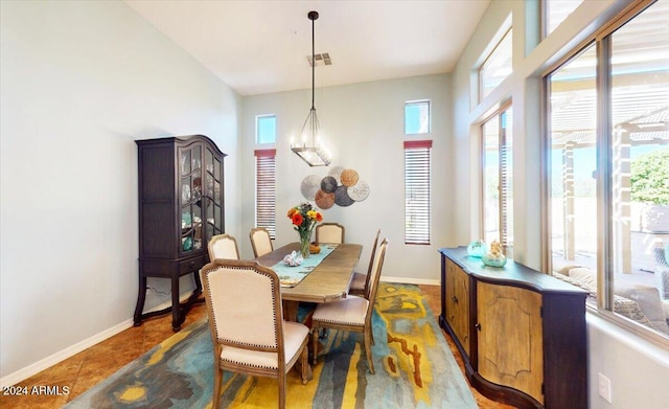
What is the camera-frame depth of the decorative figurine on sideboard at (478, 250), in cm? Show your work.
Edges: (466, 248), (487, 248)
Physical size across the line of sight ≈ 19.7 cm
Size in the image = 487 - 466 = 21 px
Focal length ≈ 250 px
Depth = focal length * physical size / size in the image = 250 * 19.7 / 21 = 234.5 cm
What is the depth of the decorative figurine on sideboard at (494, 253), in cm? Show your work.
Edges: (494, 240), (494, 267)
Physical size across the line of sight ≈ 22.1 cm
Size in the image = 267 - 240 = 27 px
Depth = focal length * physical size / size in the image = 250 * 22.1 / 27 = 204.6 cm
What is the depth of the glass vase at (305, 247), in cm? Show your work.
Edges: (305, 235), (305, 258)
Physical size across the line of sight ≈ 25.6 cm
Size in the image = 258 - 235 = 23 px
Depth = focal length * physical size / size in the image = 250 * 25.6 / 23 = 278.3 cm
